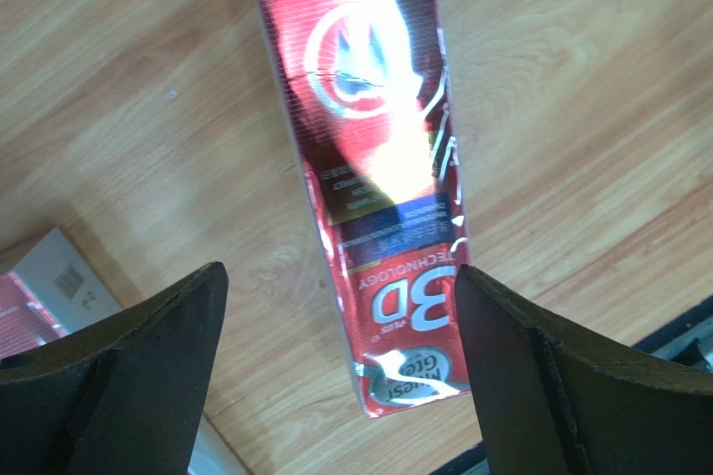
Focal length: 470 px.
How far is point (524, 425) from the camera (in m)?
0.095
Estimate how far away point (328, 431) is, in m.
0.254
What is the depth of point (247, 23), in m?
0.178
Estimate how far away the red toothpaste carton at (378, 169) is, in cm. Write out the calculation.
True size ≈ 5.4 cm
Edges: (308, 186), (457, 151)
Size in pixels = sqrt((457 - 308)^2 + (186 - 151)^2) = 153 px
Depth = focal length * true size / size in pixels = 470 * 5.4 / 153 = 16.6 cm
